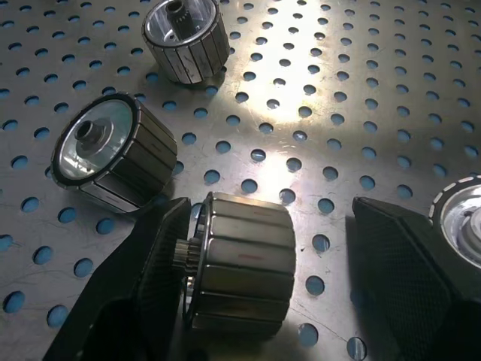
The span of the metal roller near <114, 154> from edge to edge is 4 cm.
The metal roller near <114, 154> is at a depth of 9 cm.
